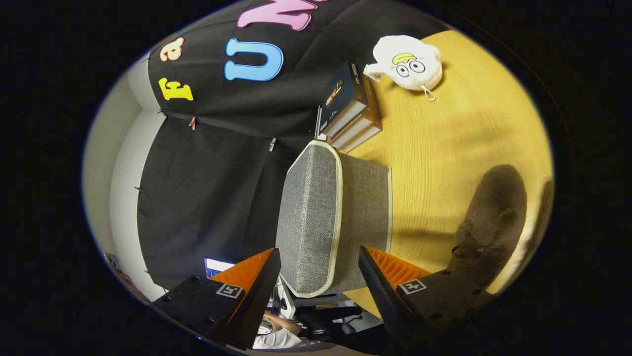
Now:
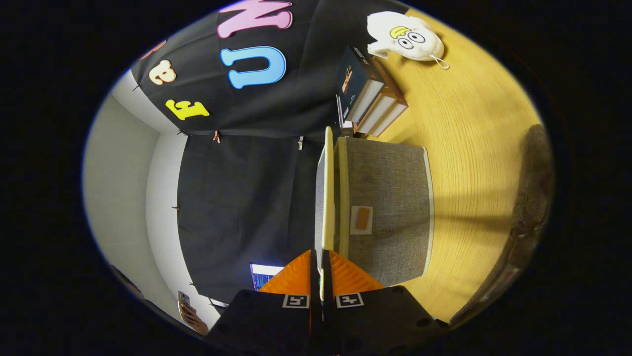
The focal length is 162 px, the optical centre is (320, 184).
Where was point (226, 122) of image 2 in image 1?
[207, 110]
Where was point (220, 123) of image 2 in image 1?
[201, 111]
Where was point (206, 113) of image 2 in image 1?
[190, 98]
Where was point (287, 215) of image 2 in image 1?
[245, 213]
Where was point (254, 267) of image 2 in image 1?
[208, 261]
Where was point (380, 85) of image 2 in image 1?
[362, 106]
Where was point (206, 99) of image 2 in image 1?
[196, 83]
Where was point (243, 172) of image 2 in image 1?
[210, 164]
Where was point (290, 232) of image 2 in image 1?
[246, 231]
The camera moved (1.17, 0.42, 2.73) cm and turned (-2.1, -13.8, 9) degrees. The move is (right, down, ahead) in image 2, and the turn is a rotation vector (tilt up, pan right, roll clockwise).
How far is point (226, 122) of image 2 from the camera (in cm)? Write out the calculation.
Same point in image 1: (207, 110)
Lens distortion: too large to triangulate
Estimated depth ≈ 103.9 cm
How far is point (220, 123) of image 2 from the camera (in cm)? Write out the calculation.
Same point in image 1: (201, 111)
Lens distortion: too large to triangulate
Estimated depth ≈ 105.6 cm
